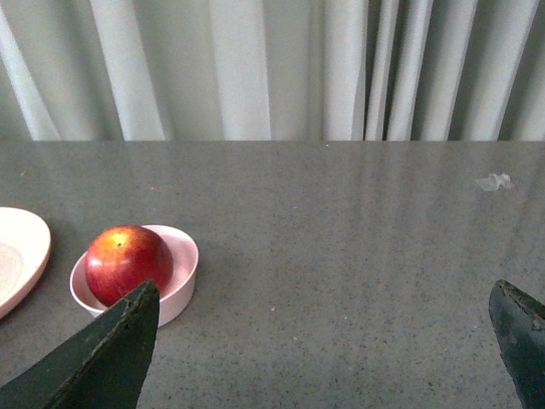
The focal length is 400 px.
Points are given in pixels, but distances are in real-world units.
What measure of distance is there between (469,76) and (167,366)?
0.621 meters

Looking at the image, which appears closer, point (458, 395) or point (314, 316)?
point (458, 395)

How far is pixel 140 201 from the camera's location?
56.6cm

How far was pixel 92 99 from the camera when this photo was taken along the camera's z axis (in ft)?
2.377

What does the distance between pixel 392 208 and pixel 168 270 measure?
0.303 meters

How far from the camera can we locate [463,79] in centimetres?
64.6

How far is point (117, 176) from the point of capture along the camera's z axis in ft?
2.053

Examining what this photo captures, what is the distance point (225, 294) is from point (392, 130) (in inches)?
17.51

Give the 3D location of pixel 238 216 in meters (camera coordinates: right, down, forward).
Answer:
(-0.044, 0.016, 0.527)

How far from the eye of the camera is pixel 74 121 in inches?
28.49

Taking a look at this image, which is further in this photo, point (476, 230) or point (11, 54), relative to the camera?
point (11, 54)

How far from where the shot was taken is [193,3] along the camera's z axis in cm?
61.3

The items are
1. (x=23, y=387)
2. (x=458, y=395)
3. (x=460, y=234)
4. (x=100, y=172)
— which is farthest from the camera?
(x=100, y=172)

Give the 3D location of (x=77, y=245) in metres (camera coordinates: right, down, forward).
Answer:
(-0.233, 0.049, 0.488)

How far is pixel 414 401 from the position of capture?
312 mm

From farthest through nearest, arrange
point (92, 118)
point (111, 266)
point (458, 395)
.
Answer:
point (92, 118), point (111, 266), point (458, 395)

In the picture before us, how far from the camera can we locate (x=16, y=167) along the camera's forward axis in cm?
66.0

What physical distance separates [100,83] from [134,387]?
0.721 metres

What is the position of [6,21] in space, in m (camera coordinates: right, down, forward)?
(-0.397, -0.273, 0.610)

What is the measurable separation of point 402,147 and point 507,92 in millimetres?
184

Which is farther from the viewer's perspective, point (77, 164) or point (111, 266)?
point (77, 164)

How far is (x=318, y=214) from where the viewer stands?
1.723 ft

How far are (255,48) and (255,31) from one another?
0.085ft
